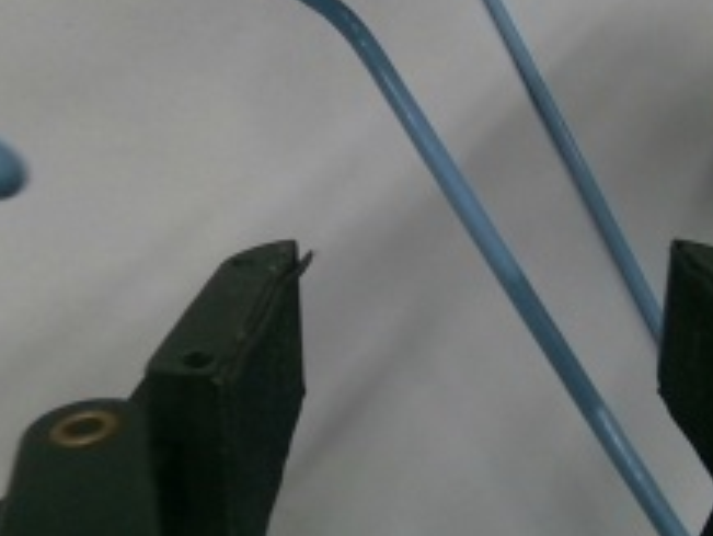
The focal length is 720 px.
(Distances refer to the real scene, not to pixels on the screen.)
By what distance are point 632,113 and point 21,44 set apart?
16.6 centimetres

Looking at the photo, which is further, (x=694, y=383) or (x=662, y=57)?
(x=662, y=57)

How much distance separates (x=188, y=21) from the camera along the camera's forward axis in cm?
19.1

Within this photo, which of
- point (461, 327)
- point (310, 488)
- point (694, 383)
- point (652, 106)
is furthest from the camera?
point (652, 106)

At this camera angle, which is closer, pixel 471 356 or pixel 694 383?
pixel 694 383

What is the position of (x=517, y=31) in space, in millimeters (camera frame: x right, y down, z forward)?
(49, -72, 213)

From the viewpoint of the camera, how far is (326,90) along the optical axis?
18.9cm

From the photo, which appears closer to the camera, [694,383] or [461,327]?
[694,383]

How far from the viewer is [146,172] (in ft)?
0.551

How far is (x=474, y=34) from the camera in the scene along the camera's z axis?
209 millimetres

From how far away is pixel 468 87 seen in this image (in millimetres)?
199

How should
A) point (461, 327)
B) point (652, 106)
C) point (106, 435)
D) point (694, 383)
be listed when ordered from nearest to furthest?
1. point (106, 435)
2. point (694, 383)
3. point (461, 327)
4. point (652, 106)

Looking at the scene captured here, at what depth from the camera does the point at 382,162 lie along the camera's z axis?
182mm

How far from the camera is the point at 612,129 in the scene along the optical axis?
20.2cm

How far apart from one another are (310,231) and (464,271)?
0.126 ft

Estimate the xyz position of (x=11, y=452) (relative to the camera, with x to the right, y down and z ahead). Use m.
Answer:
(-0.063, 0.034, 0.137)

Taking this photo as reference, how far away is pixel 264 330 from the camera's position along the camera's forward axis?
0.265 ft

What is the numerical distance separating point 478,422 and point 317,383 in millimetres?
36

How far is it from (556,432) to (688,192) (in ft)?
0.283

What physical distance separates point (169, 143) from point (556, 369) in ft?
0.347

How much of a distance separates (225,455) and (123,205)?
107 mm

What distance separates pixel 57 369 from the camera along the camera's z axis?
0.475 feet

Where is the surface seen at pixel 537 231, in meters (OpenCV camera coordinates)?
(0.047, -0.009, 0.182)
